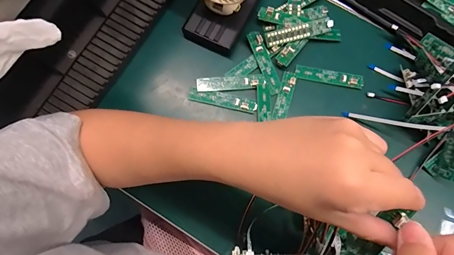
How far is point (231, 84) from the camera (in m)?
0.378
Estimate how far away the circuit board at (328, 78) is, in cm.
38.3
